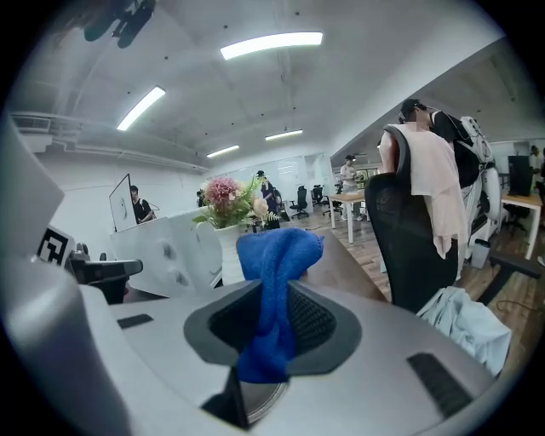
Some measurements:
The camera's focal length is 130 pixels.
If you measured straight from the spot at pixel <240, 106> to the spot at pixel <221, 244> with a ruler, what would you get, in metres? 4.42
Which is farther out, the spot at pixel <209, 165> or the spot at pixel <317, 118>? spot at pixel <209, 165>
Distance of the spot at pixel <243, 258> from camera < 0.06 m? (Y/N) N.
Which is nearest the camera out of the spot at pixel <272, 128> and the spot at pixel <221, 244>? spot at pixel <221, 244>
What distance is there between the spot at pixel <209, 165> and the spot at pixel <272, 128>, in metres? 2.99
